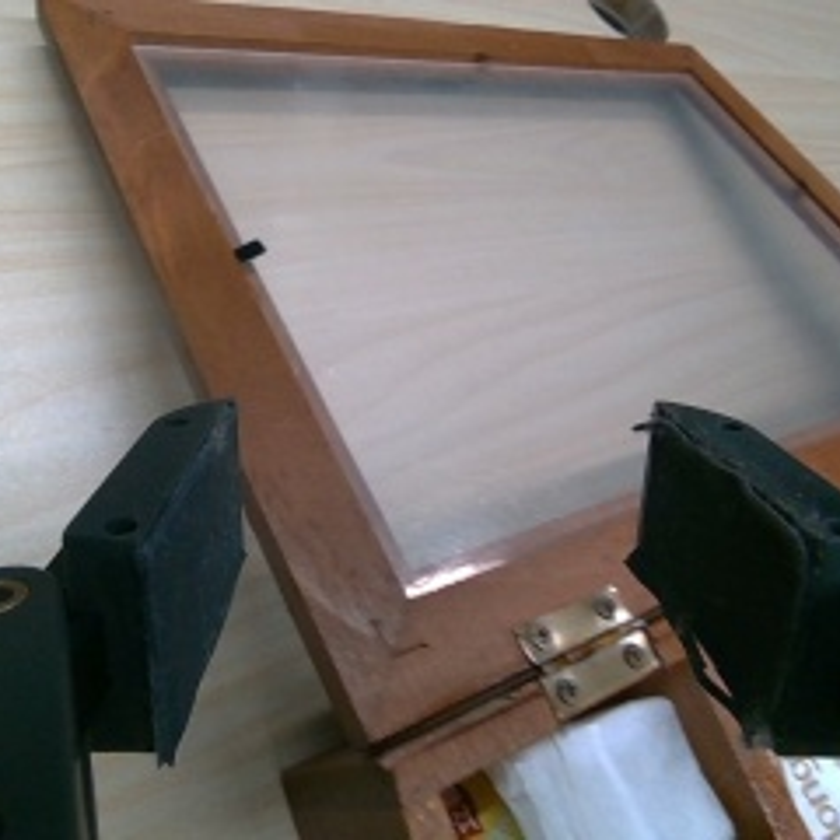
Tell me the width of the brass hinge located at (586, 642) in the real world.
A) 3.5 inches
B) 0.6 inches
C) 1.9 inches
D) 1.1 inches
B
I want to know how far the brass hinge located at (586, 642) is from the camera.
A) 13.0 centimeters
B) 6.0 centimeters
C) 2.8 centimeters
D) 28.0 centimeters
A
